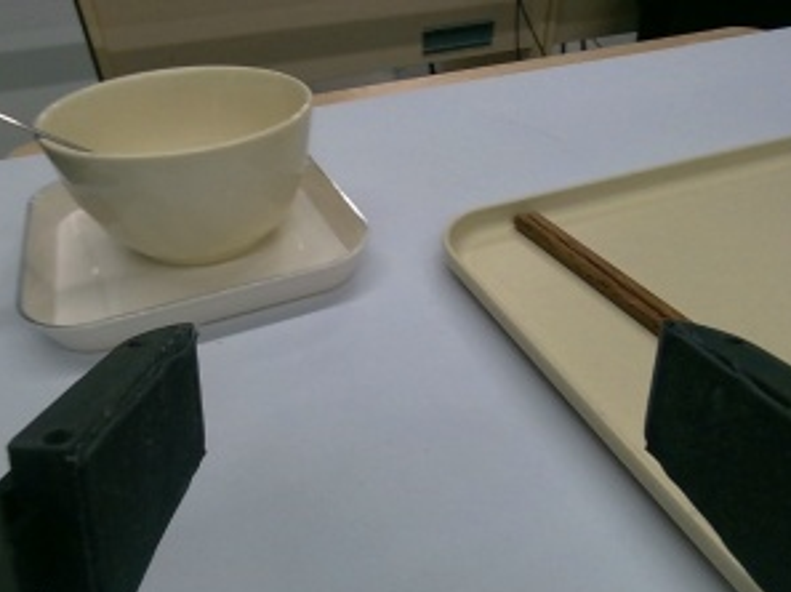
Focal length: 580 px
Which vertical edge of the picture, left or right, is furthest from the cream ceramic bowl at 193,132?
Answer: right
If you swept your gaze across the photo from one side edge to the other, which edge, left or right, should you start from to reach the cream ceramic bowl at 193,132 as early as possible?
Answer: left
